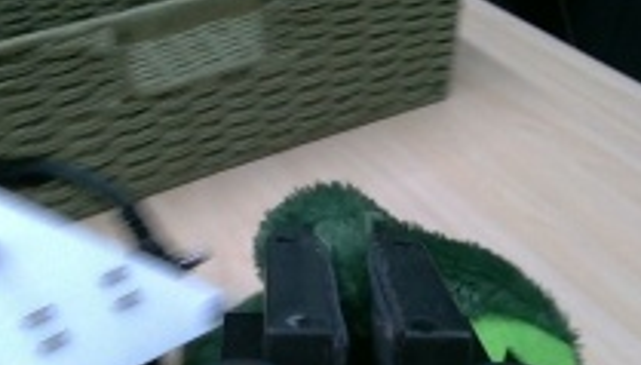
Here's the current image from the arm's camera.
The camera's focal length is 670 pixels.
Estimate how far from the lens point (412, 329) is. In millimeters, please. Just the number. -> 76
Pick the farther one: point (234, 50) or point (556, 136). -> point (556, 136)
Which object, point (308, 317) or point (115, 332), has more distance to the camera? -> point (115, 332)
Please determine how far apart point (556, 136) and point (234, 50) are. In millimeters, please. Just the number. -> 231
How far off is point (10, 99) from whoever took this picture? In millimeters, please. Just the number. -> 341
